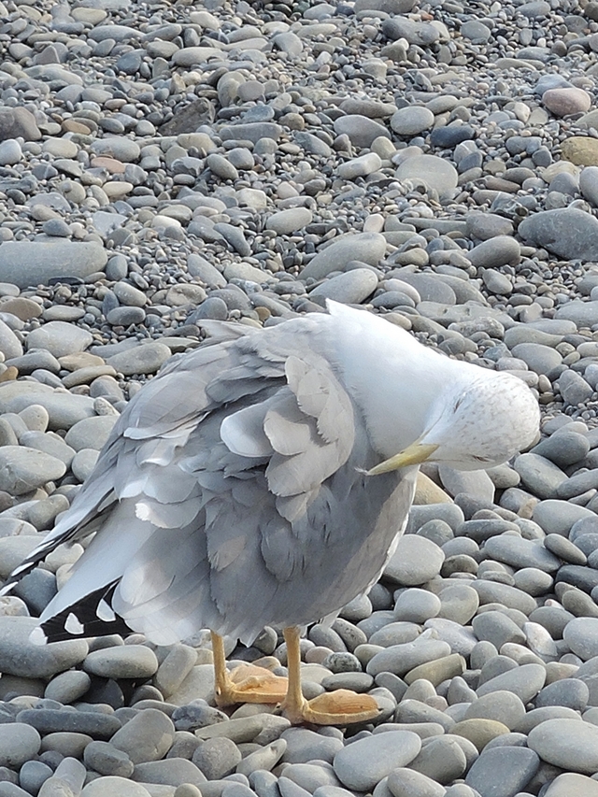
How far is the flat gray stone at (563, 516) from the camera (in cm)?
413.7
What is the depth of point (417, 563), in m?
3.793
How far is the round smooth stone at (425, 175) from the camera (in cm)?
662.1
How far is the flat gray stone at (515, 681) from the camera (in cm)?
326.8
